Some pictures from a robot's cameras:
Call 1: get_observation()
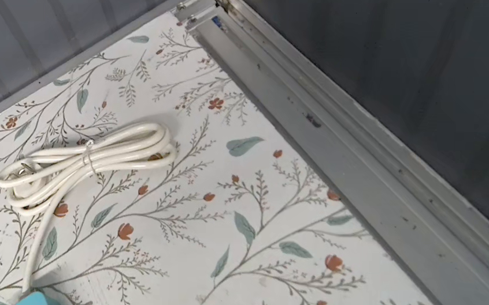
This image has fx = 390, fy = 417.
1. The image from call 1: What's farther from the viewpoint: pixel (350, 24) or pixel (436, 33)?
Pixel (350, 24) is more distant.
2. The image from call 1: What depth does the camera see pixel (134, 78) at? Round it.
The depth is 43 centimeters.
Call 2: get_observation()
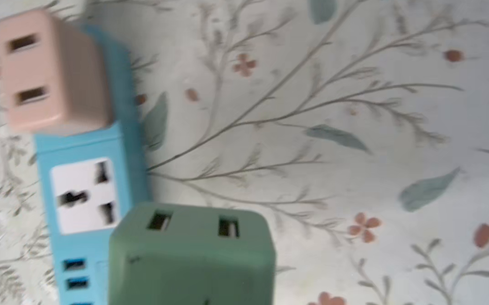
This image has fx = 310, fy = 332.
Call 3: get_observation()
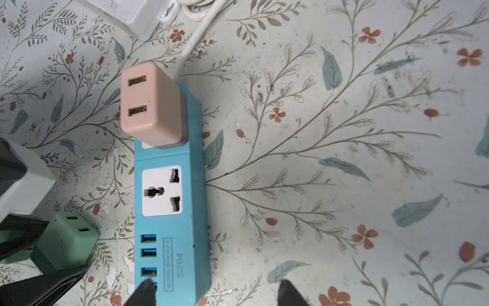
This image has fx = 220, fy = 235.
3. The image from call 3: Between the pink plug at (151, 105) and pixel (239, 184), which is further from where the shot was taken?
It would be pixel (239, 184).
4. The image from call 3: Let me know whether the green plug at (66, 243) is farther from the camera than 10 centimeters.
yes
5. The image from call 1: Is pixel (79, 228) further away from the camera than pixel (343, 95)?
no
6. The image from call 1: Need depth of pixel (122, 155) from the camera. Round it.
Depth: 38 centimeters.
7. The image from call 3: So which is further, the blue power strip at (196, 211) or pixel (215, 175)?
The farther one is pixel (215, 175).
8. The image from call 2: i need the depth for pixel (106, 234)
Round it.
It's 15 centimeters away.
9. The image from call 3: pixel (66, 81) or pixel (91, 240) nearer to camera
Pixel (91, 240) is closest.
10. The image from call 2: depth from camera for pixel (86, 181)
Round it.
Approximately 14 centimeters.
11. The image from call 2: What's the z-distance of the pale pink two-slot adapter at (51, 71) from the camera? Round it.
I'd estimate 10 centimeters.
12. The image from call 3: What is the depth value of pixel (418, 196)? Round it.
I'd say 16 centimeters.
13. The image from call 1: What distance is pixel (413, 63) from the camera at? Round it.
The depth is 36 centimeters.
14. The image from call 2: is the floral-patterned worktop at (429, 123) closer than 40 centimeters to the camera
yes
